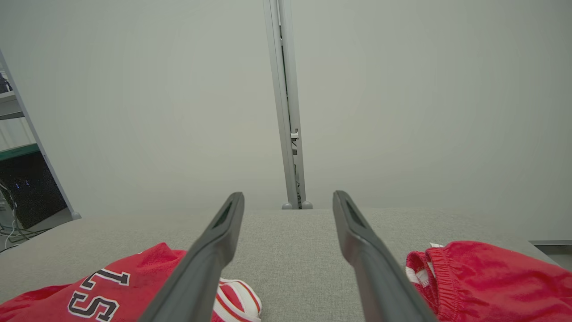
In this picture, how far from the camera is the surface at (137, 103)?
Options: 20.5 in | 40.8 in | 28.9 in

28.9 in

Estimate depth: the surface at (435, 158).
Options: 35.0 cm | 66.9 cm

66.9 cm

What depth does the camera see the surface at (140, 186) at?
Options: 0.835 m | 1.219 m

0.835 m

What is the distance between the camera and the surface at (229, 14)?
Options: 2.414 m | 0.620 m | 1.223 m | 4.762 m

0.620 m

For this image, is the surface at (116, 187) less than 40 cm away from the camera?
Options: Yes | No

No

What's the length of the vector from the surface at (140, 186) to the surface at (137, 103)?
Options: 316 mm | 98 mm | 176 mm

316 mm

